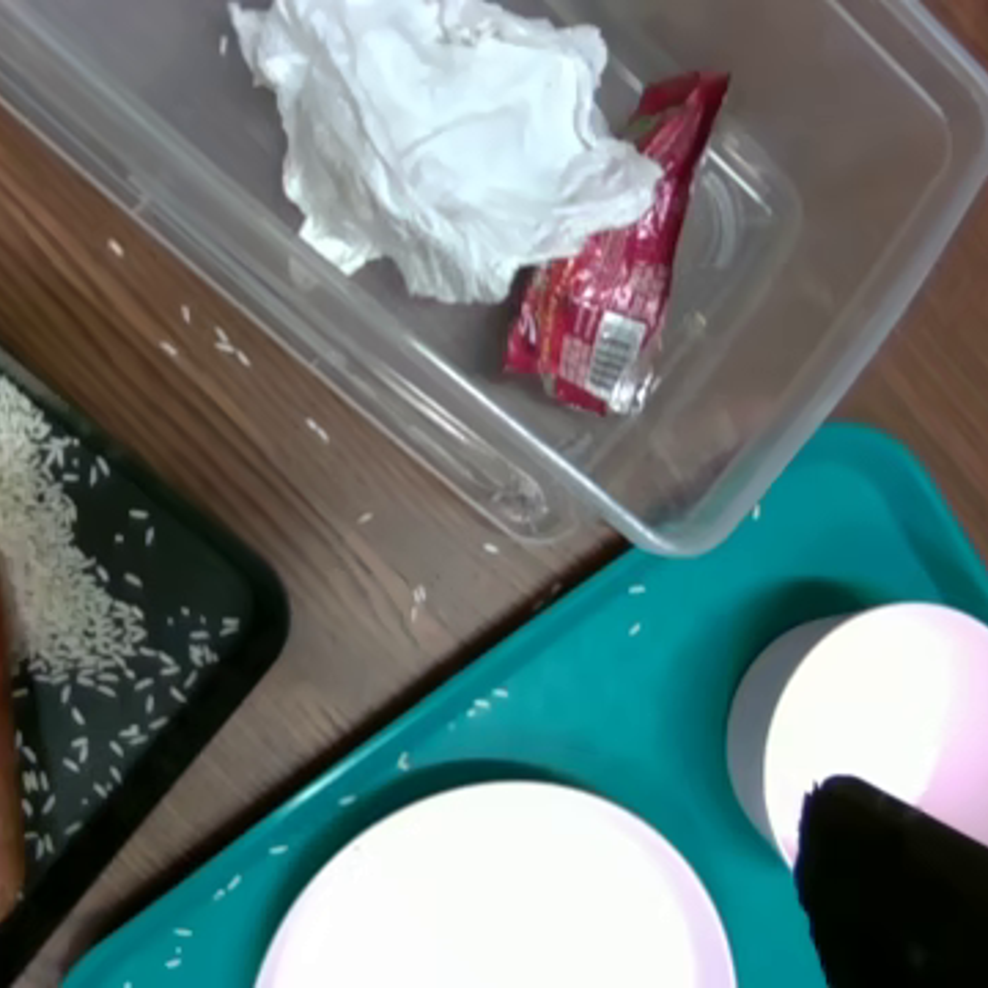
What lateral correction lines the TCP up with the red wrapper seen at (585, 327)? 7.7 centimetres to the right
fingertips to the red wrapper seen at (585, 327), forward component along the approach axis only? About 25.7 centimetres
